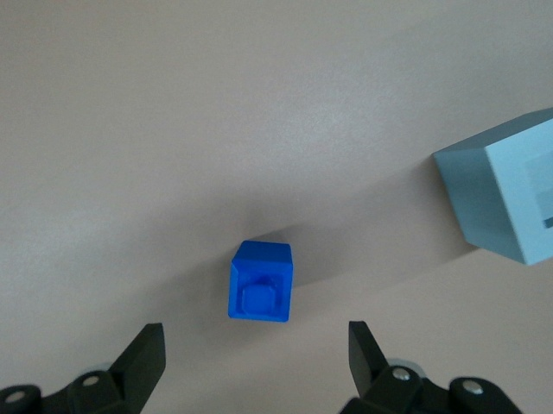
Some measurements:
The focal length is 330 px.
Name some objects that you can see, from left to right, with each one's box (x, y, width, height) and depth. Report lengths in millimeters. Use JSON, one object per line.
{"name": "blue cube", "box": [228, 241, 65, 81], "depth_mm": 246}
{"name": "blue cube", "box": [434, 108, 119, 157], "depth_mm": 229}

